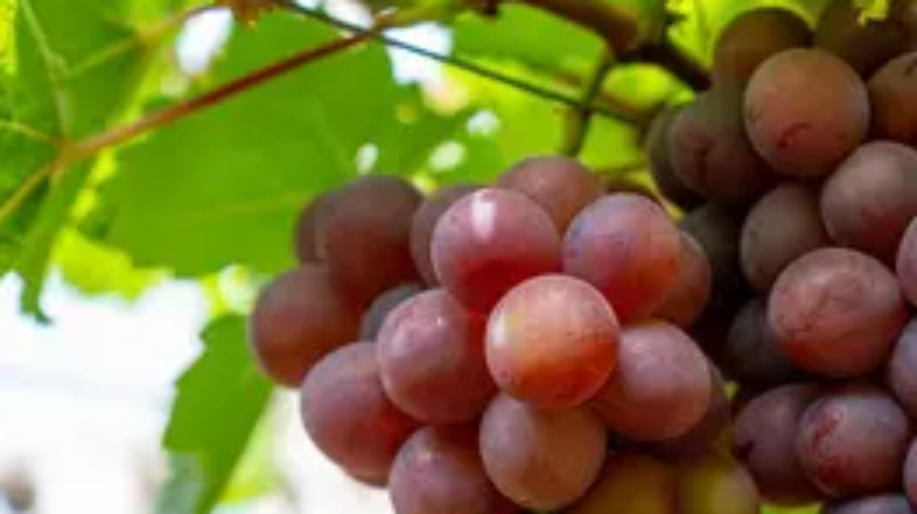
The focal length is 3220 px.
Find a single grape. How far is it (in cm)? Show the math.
Position in the image: (838, 312)
Edge pixels: (771, 305), (904, 323)
Size in the image = √((904 − 771)² + (323 − 305)²) = 134 px
Actual size ≈ 2.1 cm
Distance = focal length × actual size / size in the image = 3220 × 2.1 / 134 = 50.5 cm
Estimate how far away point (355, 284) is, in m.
0.545
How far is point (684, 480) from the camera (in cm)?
50.0
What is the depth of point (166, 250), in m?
0.633
